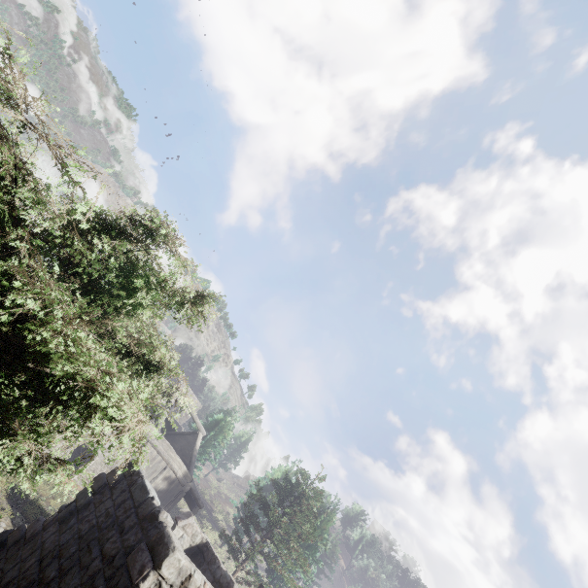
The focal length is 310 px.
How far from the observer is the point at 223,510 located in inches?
1896

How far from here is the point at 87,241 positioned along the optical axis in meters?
5.47

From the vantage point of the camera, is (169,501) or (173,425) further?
(169,501)

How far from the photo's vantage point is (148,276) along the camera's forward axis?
5826 millimetres

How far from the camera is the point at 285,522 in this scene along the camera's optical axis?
20014mm

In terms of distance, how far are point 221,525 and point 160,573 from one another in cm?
4472

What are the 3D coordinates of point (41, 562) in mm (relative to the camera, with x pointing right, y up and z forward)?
(-5775, -6131, 7308)

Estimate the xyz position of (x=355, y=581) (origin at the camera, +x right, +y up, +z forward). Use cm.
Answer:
(1379, -6460, 7107)

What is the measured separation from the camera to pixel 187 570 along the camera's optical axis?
20.8 feet

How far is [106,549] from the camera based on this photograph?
683 cm

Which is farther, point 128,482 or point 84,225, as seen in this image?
point 128,482

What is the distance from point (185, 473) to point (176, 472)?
71cm

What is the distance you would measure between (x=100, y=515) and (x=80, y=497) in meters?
1.41

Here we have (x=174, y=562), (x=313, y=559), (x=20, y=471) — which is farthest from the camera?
(x=313, y=559)

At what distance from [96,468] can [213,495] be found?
128 feet

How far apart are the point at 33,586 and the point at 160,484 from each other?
55.9 feet

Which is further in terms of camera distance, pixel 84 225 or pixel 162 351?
pixel 162 351

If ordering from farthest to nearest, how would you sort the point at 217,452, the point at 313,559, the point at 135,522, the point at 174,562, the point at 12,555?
the point at 217,452
the point at 313,559
the point at 12,555
the point at 135,522
the point at 174,562

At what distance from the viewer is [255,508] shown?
36829 millimetres

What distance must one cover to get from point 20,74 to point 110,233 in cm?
237

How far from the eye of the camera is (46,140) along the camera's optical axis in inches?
158

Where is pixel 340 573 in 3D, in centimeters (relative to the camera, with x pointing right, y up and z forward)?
(1153, -6892, 7794)

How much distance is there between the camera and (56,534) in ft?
26.0
